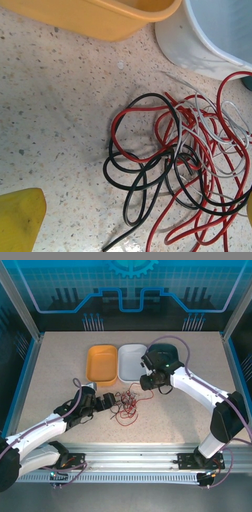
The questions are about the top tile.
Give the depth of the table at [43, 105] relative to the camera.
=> Roughly 16.5 centimetres
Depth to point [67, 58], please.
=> Roughly 17.9 centimetres
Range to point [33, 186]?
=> Roughly 15.3 centimetres
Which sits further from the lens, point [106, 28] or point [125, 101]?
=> Point [125, 101]
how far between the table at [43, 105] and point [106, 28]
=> Roughly 7.8 centimetres
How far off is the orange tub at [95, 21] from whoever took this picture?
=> Roughly 15.1 centimetres
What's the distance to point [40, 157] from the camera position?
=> Roughly 15.8 centimetres
